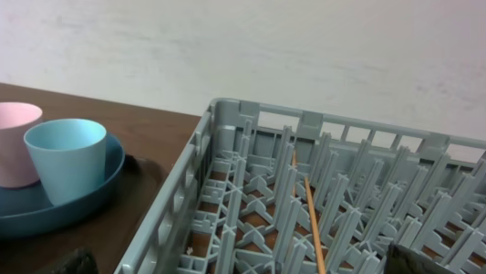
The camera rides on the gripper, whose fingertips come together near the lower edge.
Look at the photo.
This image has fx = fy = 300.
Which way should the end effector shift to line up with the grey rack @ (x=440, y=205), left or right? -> right
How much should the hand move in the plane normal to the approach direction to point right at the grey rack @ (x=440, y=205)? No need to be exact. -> right by 0.22 m and down by 0.10 m
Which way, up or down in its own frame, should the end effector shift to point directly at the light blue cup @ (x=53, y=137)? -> down
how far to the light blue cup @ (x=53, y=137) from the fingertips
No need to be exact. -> around 0.31 m
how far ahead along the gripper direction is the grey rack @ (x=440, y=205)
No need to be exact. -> around 0.20 m
